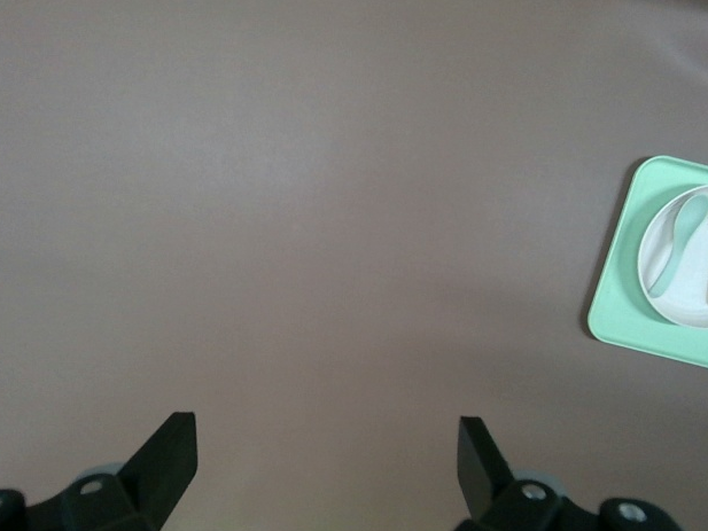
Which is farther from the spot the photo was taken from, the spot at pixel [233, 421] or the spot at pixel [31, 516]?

the spot at pixel [233, 421]

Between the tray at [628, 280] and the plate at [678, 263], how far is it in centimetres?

7 centimeters

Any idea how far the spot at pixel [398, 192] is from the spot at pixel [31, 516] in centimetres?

56 centimeters

